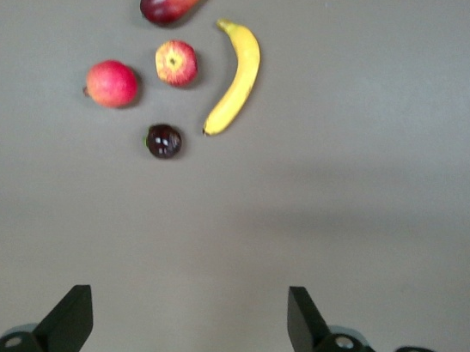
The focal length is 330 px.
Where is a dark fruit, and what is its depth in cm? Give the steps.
Location: (162, 140)
Endpoints: (145, 141), (181, 141)
Span in pixels = 181 - 145 = 36 px
Physical span ≈ 5.9 cm
Depth = focal length * physical span / span in pixels = 330 * 5.9 / 36 = 54.1 cm
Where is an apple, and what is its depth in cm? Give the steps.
Location: (174, 57)
Endpoints: (176, 39), (176, 86)
Span in pixels = 86 - 39 = 47 px
Physical span ≈ 6.9 cm
Depth = focal length * physical span / span in pixels = 330 * 6.9 / 47 = 48.4 cm
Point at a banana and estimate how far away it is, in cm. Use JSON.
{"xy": [228, 107], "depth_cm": 54.3}
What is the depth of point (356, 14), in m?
0.55
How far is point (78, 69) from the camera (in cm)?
58.0
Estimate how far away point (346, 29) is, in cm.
55.3
